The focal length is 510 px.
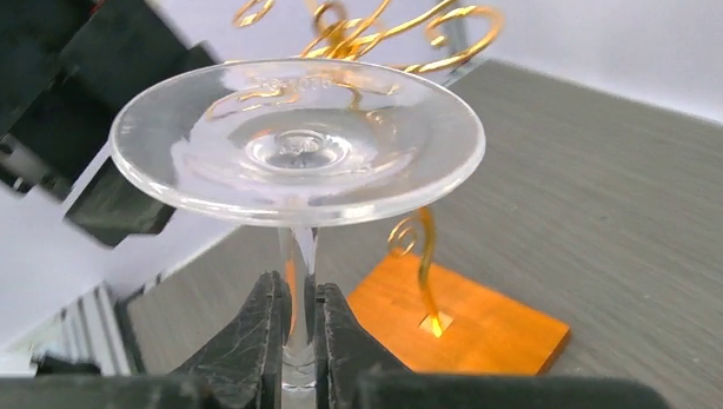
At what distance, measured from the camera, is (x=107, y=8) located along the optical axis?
0.198 m

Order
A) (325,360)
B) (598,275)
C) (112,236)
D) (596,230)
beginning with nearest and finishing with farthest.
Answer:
(325,360) < (112,236) < (598,275) < (596,230)

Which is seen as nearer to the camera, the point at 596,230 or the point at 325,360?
the point at 325,360

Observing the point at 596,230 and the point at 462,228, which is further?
the point at 462,228

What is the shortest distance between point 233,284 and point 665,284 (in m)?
0.489

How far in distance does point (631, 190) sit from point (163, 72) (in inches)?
20.87

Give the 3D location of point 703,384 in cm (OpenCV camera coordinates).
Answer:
(26.8, 14.3, 41.8)

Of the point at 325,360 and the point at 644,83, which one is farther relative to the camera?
the point at 644,83

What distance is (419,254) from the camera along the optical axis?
0.611 metres

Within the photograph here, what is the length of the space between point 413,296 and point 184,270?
1.213ft

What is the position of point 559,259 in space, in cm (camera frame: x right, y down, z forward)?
(20.3, 5.8, 54.5)

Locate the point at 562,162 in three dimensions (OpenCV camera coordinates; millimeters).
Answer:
(243, -51, 653)

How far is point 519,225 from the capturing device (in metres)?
0.596

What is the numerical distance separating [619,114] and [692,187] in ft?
0.506

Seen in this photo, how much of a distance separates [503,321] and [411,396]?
1.580 feet

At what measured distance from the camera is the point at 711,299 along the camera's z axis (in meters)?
0.469

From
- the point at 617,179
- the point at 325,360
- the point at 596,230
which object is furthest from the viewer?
the point at 617,179

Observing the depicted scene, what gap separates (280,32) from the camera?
2.471 ft

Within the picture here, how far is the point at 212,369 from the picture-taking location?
0.080m

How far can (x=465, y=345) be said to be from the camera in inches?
18.93

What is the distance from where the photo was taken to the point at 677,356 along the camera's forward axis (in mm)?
440

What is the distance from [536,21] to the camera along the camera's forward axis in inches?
30.78

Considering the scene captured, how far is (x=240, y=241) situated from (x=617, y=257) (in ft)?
1.577
